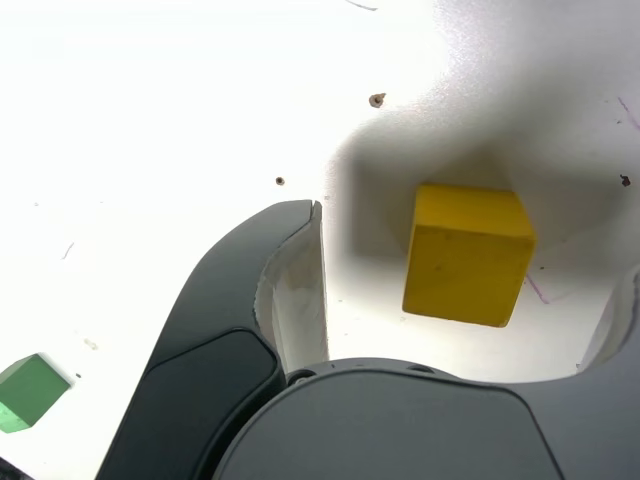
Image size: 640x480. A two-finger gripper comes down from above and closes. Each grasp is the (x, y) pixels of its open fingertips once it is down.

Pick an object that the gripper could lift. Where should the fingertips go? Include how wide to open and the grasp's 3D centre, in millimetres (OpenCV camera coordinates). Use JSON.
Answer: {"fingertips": [[362, 228], [574, 228]], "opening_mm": 85, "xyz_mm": [61, -5, 165]}

